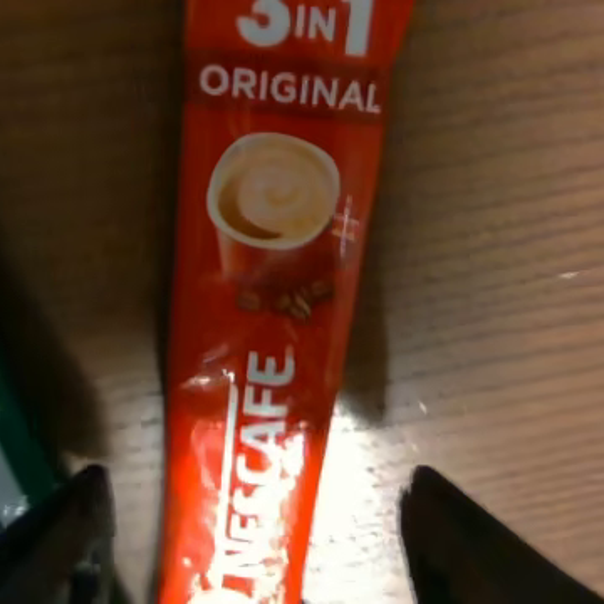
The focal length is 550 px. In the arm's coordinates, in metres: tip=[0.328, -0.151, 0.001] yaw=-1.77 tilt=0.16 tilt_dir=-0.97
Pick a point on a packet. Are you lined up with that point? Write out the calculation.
Packet: at (287, 59)
Spot straight below the gripper: (246, 490)
Offset right in the image ≈ 0.004 m
Offset up in the image ≈ 0.070 m
Image right, in the arm's axes = (cos(yaw), sin(yaw)) = (cos(-1.77), sin(-1.77)) = (-0.198, -0.980)
Image up, in the arm's axes = (-sin(yaw), cos(yaw)) = (0.980, -0.198)
Move = offset right × image right + offset up × image up = 0.004 × (-0.198, -0.980) + 0.070 × (0.980, -0.198) = (0.068, -0.018) m
Target = tip + move = (0.328, -0.151) + (0.068, -0.018) = (0.396, -0.169) m
Distance to move = √(0.068² + (-0.018)²) = 0.070 m
Lined up (within 0.02 m)? 0.070 ≥ 0.02, so no
